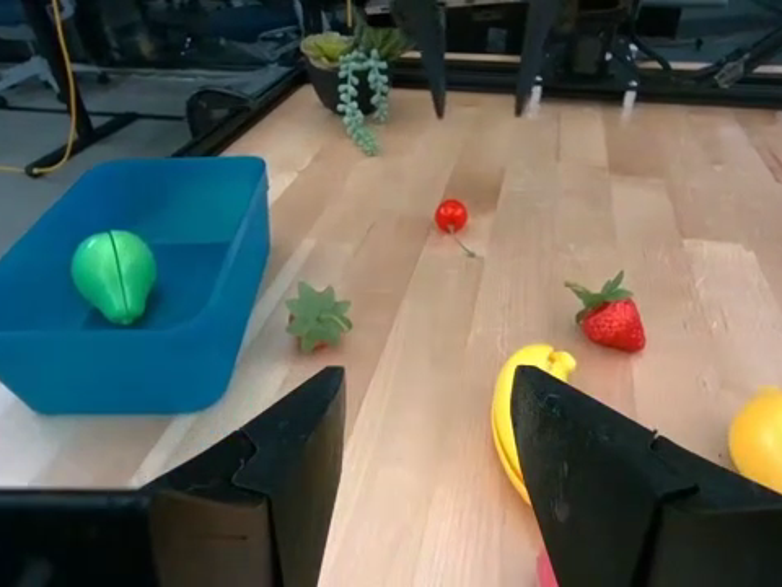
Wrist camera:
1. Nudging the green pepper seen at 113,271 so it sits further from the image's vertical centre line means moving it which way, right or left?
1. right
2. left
2.
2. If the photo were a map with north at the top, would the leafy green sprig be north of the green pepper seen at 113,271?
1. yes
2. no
1.
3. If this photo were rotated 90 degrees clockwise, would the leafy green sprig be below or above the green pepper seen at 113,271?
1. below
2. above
1.
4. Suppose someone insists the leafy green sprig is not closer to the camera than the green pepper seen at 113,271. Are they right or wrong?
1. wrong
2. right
2.
